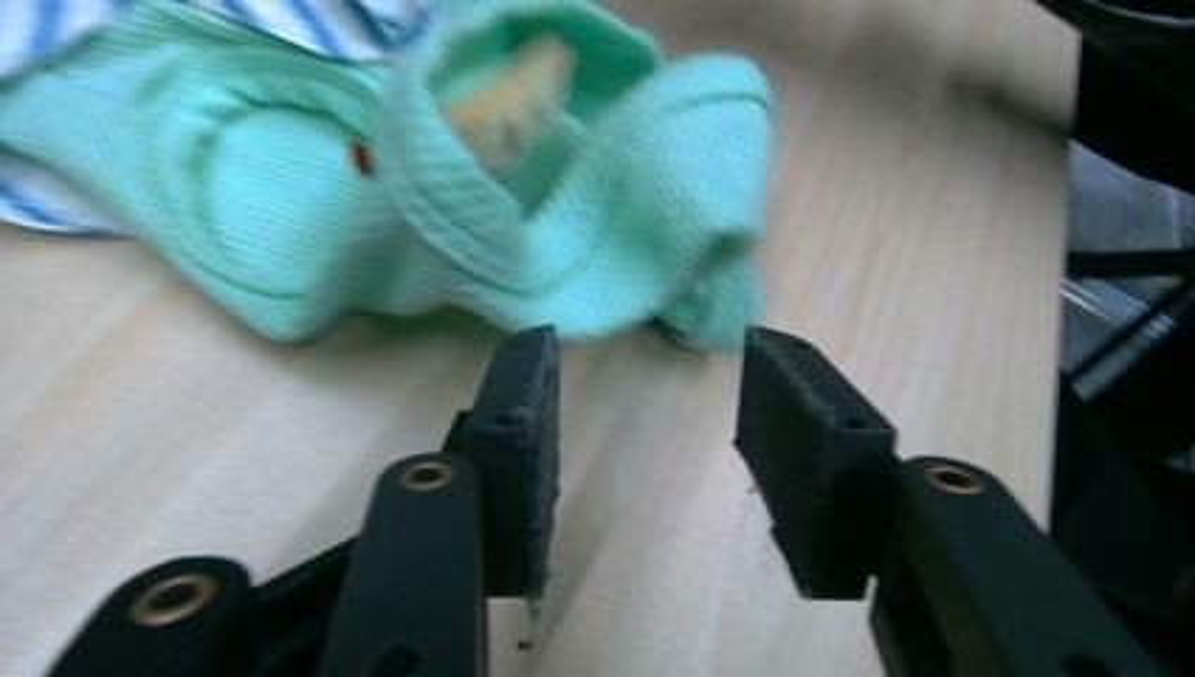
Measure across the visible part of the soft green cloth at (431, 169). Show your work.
Actual size: about 15.9 cm
Edge pixels: (39, 159), (765, 178)
Size in pixels = sqrt((765 - 39)^2 + (178 - 159)^2) = 726 px
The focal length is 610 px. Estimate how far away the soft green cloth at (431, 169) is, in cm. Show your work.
Distance from the camera = focal length * actual size / size in pixels = 610 * 15.9 / 726 = 13.4 cm
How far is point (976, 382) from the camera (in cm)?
18.4
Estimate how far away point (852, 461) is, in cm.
7.1
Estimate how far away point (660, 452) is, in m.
0.150
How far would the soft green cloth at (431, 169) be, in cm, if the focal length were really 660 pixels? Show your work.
Distance from the camera = focal length * actual size / size in pixels = 660 * 15.9 / 726 = 14.5 cm
